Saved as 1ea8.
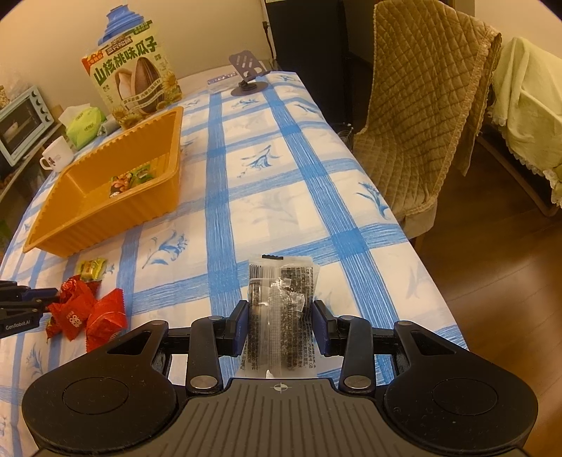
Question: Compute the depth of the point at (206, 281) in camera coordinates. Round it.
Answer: 24 centimetres

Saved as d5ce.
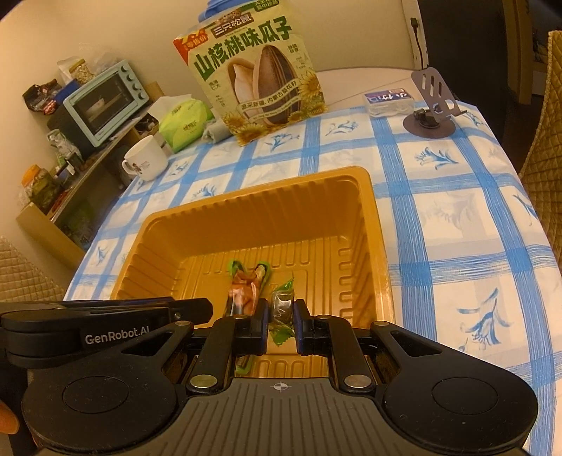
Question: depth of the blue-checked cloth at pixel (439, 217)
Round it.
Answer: 24 centimetres

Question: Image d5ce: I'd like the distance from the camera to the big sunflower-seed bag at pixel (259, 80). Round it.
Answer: 39 centimetres

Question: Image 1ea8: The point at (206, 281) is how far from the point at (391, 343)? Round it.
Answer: 19 centimetres

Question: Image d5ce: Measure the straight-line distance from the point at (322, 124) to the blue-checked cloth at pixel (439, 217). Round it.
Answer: 28 centimetres

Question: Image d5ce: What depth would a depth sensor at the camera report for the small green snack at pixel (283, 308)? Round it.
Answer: 14 centimetres

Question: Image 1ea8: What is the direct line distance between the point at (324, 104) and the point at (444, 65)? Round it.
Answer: 64 centimetres

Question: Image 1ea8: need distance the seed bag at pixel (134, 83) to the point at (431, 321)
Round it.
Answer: 74 centimetres

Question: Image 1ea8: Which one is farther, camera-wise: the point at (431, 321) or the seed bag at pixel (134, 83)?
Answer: the seed bag at pixel (134, 83)

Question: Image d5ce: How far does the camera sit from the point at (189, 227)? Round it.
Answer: 30 centimetres

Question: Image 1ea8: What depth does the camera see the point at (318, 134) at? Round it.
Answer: 35 centimetres

